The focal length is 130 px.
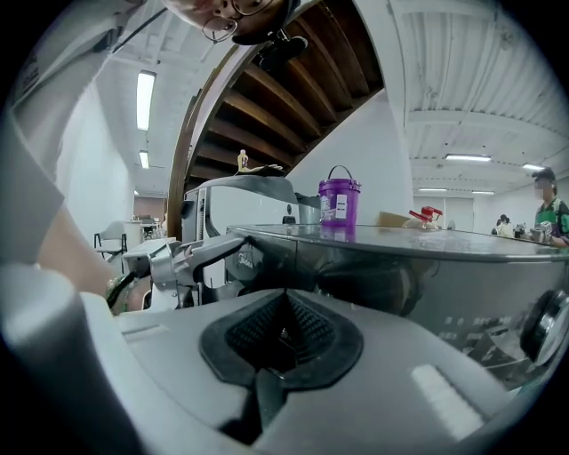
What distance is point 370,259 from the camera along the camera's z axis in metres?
0.097

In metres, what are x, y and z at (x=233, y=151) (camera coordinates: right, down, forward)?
(-0.604, -0.803, 1.348)

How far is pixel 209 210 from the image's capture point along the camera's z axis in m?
0.561

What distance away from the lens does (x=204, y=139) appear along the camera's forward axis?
1.016m

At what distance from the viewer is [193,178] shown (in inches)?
51.72

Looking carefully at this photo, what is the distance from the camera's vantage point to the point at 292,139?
1441 mm

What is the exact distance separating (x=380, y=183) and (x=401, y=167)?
30.1 centimetres

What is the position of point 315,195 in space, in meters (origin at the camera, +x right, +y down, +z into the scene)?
(0.354, -0.355, 1.665)

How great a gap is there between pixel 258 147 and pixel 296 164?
24.98 inches

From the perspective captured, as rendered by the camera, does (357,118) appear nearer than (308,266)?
No

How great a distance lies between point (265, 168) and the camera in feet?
2.156

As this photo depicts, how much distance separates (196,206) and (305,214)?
80.3 cm

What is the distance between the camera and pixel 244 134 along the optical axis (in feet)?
3.903

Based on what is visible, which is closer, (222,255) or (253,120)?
(222,255)

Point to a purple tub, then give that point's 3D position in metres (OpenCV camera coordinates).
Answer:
[340,204], at (0.188, -0.064, 0.452)

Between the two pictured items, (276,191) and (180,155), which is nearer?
(276,191)

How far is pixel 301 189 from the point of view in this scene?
69.77 inches

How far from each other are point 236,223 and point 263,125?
3.728 ft
